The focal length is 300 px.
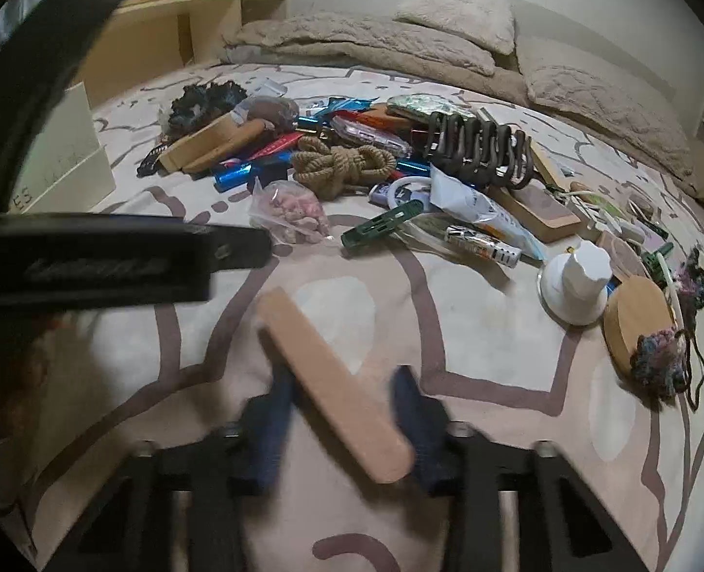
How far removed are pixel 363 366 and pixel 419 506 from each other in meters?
0.064

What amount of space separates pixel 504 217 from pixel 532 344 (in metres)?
0.086

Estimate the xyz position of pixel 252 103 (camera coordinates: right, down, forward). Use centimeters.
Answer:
(-10.9, -20.6, 27.8)

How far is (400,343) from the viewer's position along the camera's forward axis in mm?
136

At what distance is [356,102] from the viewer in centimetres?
31.4

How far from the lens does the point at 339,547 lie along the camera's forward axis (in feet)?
0.238

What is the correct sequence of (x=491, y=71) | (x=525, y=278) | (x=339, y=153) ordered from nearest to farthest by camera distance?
(x=525, y=278)
(x=339, y=153)
(x=491, y=71)

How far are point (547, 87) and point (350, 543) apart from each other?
3.094ft

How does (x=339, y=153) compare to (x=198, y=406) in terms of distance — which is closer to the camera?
(x=198, y=406)

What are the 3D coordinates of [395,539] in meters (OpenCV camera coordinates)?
(0.016, 0.087, 0.075)

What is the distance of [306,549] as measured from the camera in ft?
0.233

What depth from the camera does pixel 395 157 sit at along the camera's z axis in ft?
0.869

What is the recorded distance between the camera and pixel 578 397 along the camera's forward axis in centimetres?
11.2

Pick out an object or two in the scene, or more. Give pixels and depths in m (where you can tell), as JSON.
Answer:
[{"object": "green plastic clip", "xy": [381, 228], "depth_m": 0.174}, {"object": "round wooden disc", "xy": [638, 322]}, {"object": "knotted tan rope", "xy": [343, 164]}, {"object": "pale tan rectangular wooden block", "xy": [332, 386], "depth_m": 0.102}, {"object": "white box-like container", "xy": [68, 157]}]

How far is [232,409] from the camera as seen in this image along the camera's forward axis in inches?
4.19

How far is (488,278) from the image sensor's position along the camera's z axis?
0.169 metres

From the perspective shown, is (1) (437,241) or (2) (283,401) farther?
(1) (437,241)

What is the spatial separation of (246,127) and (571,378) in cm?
33.8
